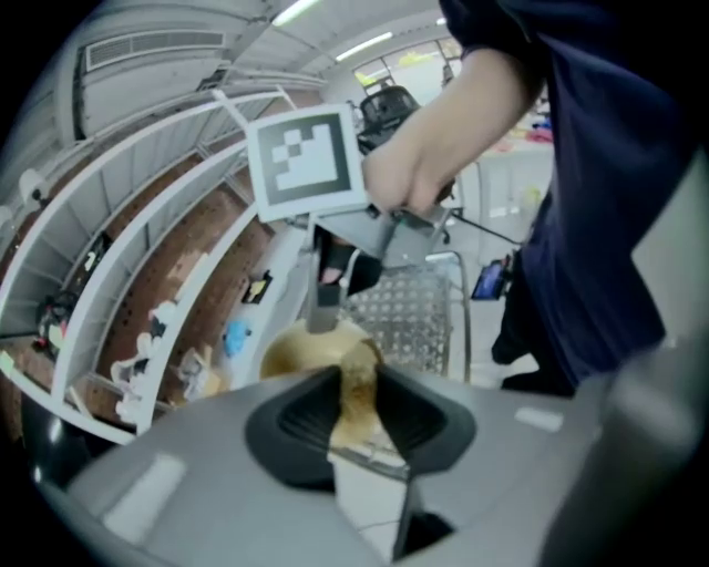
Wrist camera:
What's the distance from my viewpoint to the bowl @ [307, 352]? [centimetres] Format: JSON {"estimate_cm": 17.8}
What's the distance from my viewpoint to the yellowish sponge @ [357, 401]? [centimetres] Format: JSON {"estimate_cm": 10.1}
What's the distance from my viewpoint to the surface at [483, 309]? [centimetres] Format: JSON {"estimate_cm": 86.0}
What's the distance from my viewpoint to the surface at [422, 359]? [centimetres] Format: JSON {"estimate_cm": 36.3}
